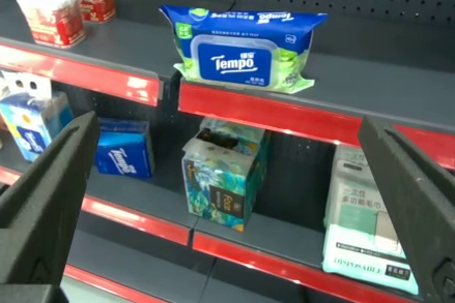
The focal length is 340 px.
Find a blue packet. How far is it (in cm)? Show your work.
Pixel: (244, 48)
Opposite edges: (239, 86), (244, 10)
Size in the image = √((244 - 239)² + (86 - 10)²) = 76 px
Physical size ≈ 9.5 cm
Depth = focal length · physical size / size in the image = 340 · 9.5 / 76 = 42.5 cm
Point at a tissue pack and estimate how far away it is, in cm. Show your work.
Pixel: (124, 154)
Opposite edges: (123, 174), (128, 120)
Size in the image = √((128 - 123)² + (174 - 120)²) = 54 px
Physical size ≈ 13.1 cm
Depth = focal length · physical size / size in the image = 340 · 13.1 / 54 = 82.5 cm
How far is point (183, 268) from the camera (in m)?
1.013
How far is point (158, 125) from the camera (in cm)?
93.5
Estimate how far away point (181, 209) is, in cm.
77.0
